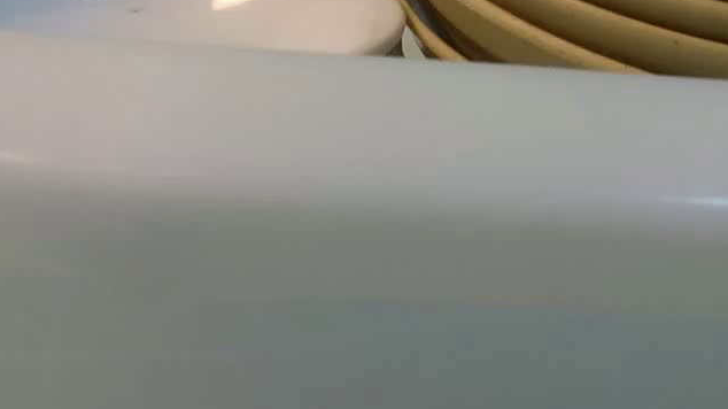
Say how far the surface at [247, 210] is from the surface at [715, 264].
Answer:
Approx. 6.7 centimeters
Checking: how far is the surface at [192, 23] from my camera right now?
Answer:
Approx. 30.2 centimeters
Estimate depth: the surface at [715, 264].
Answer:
Approx. 14.4 centimeters
